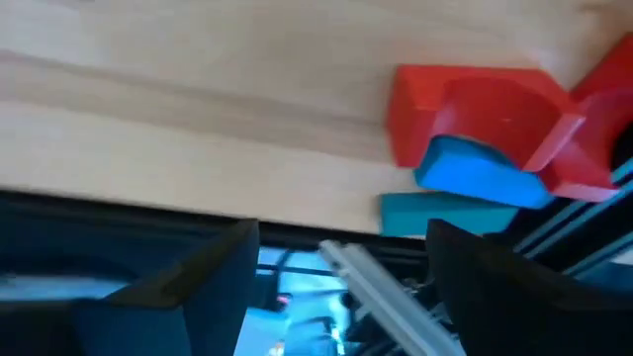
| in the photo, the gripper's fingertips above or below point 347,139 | below |
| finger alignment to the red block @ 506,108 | 6.0 centimetres right; 3.8 centimetres up |
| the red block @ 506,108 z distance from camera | 11.8 centimetres |
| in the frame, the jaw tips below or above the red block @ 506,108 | below |
